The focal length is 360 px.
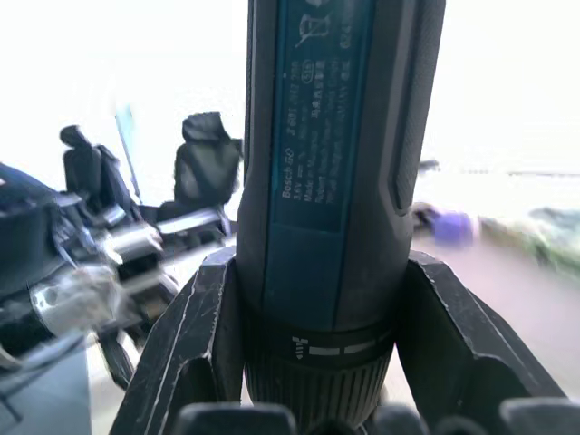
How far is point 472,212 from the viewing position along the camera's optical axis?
1.939 feet

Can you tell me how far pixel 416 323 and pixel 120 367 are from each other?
28.8 cm

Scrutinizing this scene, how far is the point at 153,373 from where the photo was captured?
2.22 inches

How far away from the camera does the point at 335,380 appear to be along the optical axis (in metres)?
0.074

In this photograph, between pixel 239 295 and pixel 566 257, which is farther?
pixel 566 257

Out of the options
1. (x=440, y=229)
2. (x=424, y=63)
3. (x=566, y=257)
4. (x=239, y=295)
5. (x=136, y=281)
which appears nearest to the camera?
(x=424, y=63)

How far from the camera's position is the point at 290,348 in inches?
2.86

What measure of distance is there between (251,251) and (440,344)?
39mm

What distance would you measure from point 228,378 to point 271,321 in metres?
0.013

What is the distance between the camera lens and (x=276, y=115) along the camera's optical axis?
0.061 metres

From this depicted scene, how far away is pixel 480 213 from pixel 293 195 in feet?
2.151

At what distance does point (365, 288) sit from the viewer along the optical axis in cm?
6.7

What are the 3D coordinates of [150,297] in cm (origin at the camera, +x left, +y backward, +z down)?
(12.7, -32.0, 7.2)

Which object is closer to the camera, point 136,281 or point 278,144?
point 278,144

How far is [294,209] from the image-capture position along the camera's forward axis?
6.3cm

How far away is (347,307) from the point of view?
2.66 inches

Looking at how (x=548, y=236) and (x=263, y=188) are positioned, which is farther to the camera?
(x=548, y=236)

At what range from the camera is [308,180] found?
61 mm

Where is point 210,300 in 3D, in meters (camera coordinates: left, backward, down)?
(0.015, -0.065, 0.015)

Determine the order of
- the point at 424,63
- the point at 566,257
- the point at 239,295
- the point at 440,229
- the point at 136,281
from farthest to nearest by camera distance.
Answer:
the point at 440,229 → the point at 566,257 → the point at 136,281 → the point at 239,295 → the point at 424,63

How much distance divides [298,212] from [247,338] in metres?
0.035

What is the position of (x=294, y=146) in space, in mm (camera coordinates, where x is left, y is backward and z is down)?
(-1, -61, -12)

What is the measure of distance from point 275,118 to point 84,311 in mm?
354
